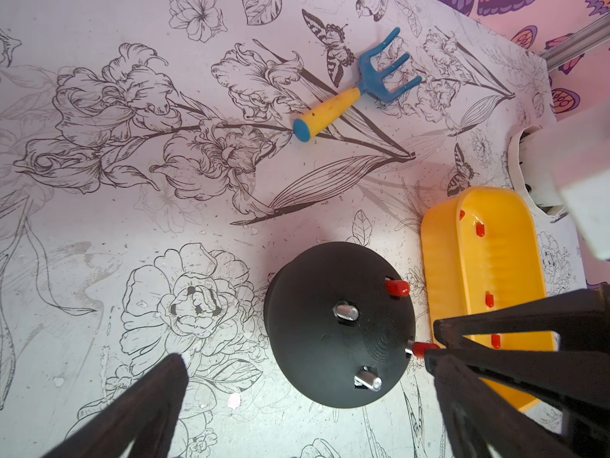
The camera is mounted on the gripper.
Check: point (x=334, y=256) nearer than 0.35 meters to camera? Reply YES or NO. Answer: YES
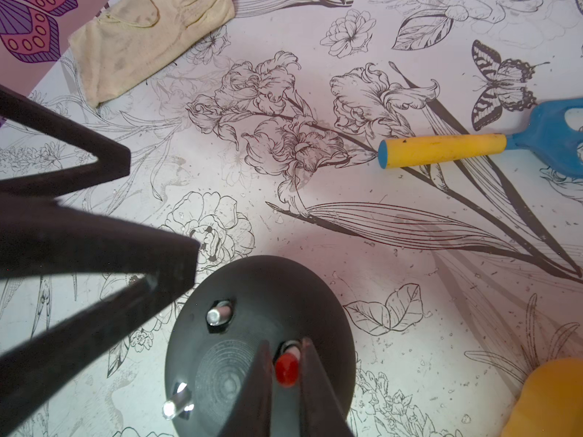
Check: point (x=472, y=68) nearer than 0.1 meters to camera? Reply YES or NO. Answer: NO
